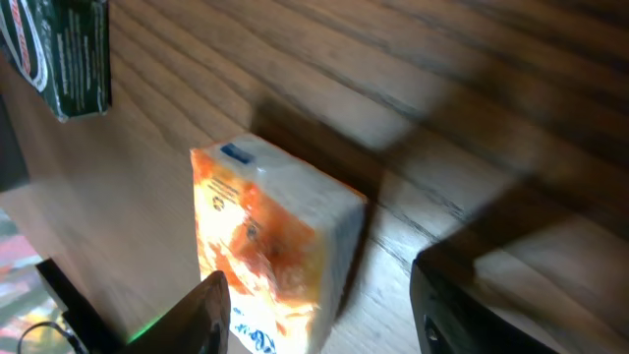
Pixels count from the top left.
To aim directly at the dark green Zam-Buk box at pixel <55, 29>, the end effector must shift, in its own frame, up.
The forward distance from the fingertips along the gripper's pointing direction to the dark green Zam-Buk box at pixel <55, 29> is 7.3 centimetres.
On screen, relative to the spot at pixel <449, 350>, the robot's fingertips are higher.
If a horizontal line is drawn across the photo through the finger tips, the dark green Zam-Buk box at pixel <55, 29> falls above it.
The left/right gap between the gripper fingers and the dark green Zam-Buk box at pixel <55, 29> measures 10.7 centimetres to the left.
